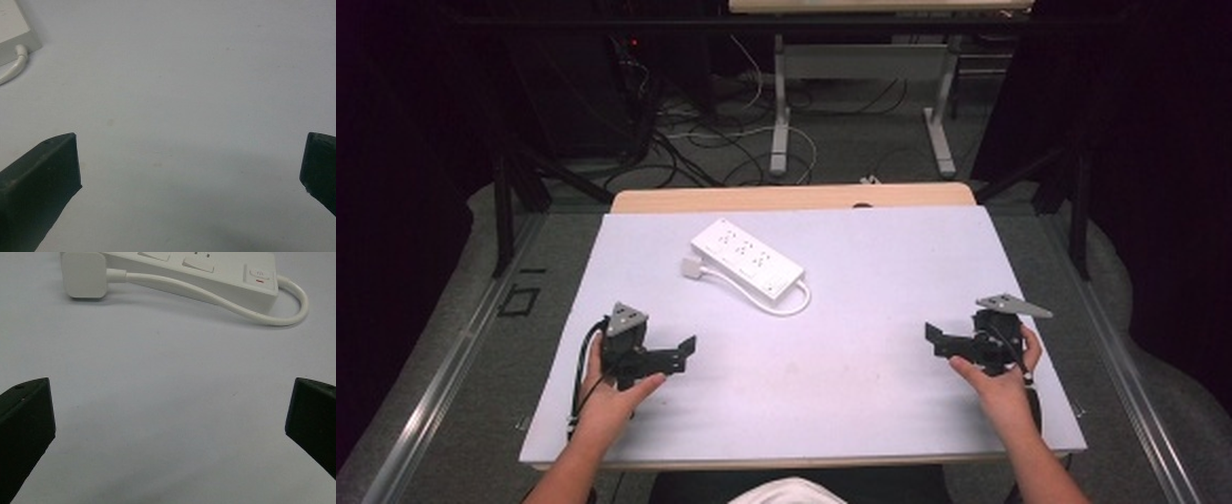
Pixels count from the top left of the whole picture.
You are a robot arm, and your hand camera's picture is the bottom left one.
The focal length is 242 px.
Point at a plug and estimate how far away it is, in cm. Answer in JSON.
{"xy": [84, 273], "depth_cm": 20.0}
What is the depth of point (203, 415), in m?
0.159
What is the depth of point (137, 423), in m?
0.150
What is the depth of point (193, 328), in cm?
21.0
